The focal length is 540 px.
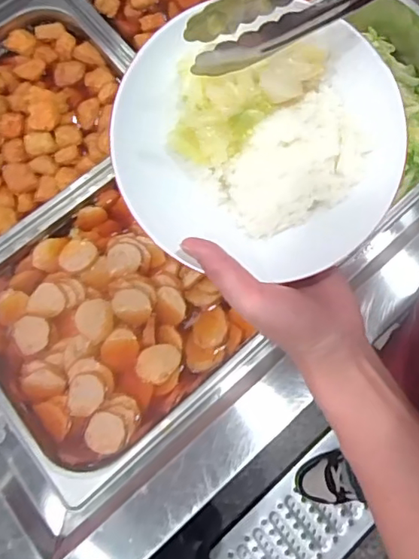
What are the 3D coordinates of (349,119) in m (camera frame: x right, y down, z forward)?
(0.102, -0.117, 0.369)

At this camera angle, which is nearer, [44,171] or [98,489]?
[98,489]

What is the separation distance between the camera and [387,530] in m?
0.32

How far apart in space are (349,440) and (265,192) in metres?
0.17

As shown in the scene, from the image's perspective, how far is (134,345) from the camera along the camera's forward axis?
1.939 feet

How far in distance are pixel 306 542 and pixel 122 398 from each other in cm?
80.8

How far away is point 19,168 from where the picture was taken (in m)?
0.66

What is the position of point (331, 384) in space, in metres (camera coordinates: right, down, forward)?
(0.079, 0.063, 0.349)

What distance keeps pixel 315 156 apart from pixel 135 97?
0.428 ft

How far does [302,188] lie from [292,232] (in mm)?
34

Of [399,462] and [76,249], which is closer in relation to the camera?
[399,462]

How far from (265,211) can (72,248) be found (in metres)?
0.31

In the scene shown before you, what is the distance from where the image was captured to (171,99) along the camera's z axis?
1.269 ft

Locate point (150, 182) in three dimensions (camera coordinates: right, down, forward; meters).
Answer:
(-0.038, -0.069, 0.377)

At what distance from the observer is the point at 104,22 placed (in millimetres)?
670

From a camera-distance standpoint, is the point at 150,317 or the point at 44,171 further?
the point at 44,171

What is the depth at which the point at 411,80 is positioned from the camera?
679mm

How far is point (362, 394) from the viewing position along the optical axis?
34.3cm

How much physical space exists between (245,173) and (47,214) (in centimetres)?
32.9

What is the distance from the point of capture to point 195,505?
52.9 cm

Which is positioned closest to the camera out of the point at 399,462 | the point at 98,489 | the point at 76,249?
the point at 399,462

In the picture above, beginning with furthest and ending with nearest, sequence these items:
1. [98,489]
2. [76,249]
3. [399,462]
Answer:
[76,249] → [98,489] → [399,462]

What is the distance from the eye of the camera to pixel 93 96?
2.201ft
